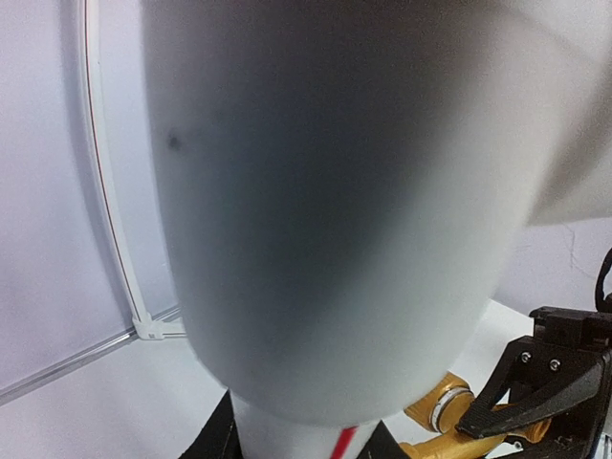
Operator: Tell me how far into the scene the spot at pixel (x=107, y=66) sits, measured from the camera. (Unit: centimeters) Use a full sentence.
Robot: The spot at pixel (x=107, y=66) lies at roughly 36.8 centimeters from the camera.
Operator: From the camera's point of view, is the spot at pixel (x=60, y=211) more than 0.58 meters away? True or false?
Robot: false
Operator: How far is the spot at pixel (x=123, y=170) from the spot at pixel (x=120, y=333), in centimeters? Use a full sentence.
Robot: In the real scene, the spot at pixel (x=123, y=170) and the spot at pixel (x=120, y=333) are separated by 29.7 centimeters, point to point.
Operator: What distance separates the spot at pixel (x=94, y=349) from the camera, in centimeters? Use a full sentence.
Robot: The spot at pixel (x=94, y=349) sits 47.2 centimeters from the camera.
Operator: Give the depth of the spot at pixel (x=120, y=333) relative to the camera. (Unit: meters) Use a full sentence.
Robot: In camera coordinates, the spot at pixel (x=120, y=333) has a depth of 0.517 meters.
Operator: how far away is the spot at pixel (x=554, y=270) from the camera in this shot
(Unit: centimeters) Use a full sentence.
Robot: The distance between the lens and the spot at pixel (x=554, y=270) is 57.1 centimeters.
